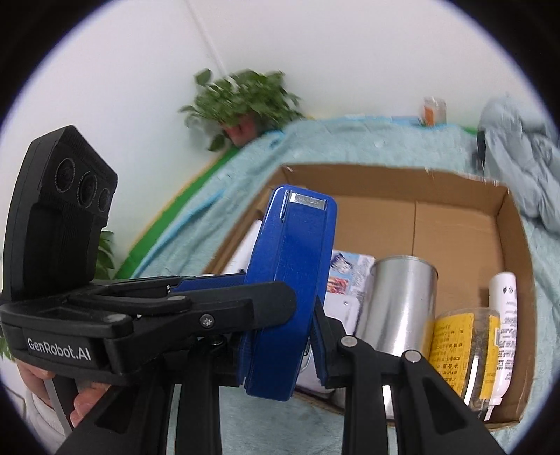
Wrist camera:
(1) Tell me if the surface at (308, 200) is nearer to the camera than 200 millimeters. Answer yes or no.
Solution: Yes
(2) Looking at this photo, what's the depth of the surface at (293, 159)? Tell me briefly.
Solution: I'd say 612 millimeters.
(3) The surface at (435, 280) is how far from the camera? Tell me briefly.
Solution: Looks like 185 millimeters.
(4) Roughly how much farther back than the surface at (317, 200) is the surface at (456, 186)? Tell me briefly.
Solution: Around 139 millimeters deeper.
(5) Range to the surface at (287, 74)? Tell me briefly.
Solution: Approximately 702 millimeters.
(6) How far off is the surface at (149, 247) from whoever took this picture? Tell me briefly.
Solution: Estimated at 596 millimeters.
(7) Calculate the distance from the surface at (308, 200) to the surface at (317, 200). Tell me briefly.
Solution: About 6 millimeters apart.
